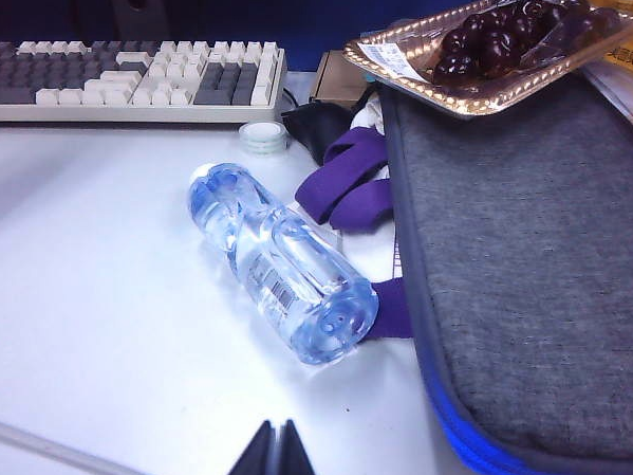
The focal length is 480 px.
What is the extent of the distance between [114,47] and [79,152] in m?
0.17

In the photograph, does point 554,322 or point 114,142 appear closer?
point 554,322

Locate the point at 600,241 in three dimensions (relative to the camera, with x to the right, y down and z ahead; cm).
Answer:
(13.9, 0.2, 23.5)

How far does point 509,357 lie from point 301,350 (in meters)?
0.10

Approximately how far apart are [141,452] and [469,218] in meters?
0.20

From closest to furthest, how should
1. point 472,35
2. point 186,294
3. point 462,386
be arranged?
1. point 462,386
2. point 186,294
3. point 472,35

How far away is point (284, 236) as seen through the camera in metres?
0.25

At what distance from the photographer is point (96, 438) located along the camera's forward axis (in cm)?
23.3

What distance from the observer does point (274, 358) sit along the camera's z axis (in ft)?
0.88

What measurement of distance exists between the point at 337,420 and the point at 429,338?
7.7 centimetres

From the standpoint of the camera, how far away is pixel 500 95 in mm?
295

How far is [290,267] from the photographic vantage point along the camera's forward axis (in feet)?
0.79

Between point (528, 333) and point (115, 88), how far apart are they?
467 mm

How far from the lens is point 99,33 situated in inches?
26.62

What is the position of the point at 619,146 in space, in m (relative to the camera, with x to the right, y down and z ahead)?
(0.188, -0.056, 0.296)

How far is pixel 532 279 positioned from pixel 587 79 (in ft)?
0.75

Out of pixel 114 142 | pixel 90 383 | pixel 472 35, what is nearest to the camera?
pixel 90 383

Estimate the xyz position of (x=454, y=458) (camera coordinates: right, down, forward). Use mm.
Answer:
(63, 100, 220)

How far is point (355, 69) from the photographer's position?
586 mm

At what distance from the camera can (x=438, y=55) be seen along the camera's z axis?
0.38 m

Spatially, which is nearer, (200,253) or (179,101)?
(200,253)

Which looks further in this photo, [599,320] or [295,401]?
[295,401]

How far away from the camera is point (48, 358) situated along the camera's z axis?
273mm
